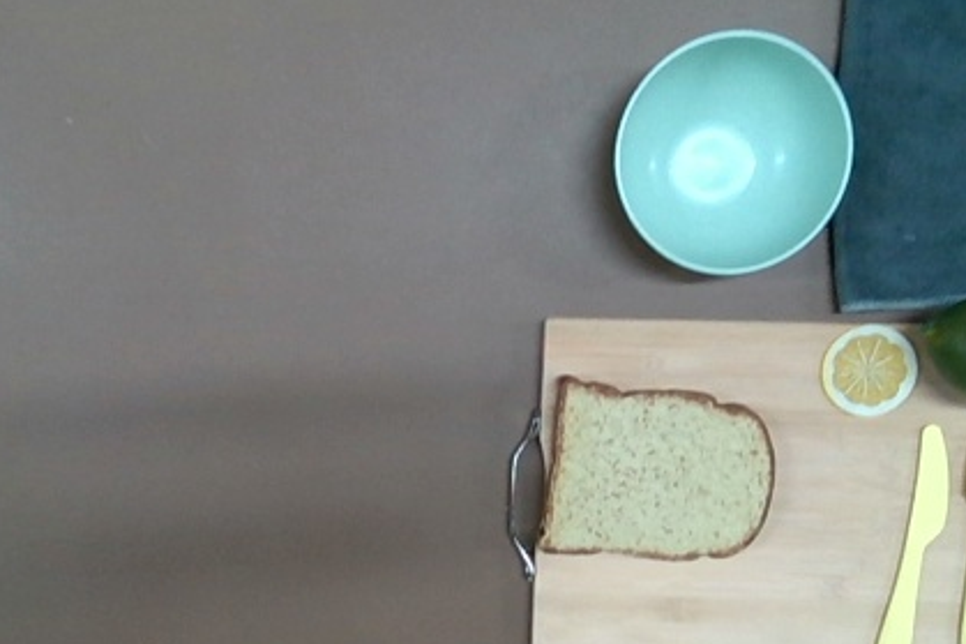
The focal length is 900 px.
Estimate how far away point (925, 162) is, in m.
0.543
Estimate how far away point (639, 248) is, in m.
0.567
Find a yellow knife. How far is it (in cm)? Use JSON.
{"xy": [932, 481], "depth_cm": 57.2}
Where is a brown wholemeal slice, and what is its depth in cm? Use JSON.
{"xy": [660, 469], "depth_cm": 58.5}
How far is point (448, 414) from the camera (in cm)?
59.5
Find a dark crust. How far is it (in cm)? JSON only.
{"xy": [568, 382], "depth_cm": 57.3}
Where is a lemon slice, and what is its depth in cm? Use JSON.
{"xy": [870, 365], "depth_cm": 56.0}
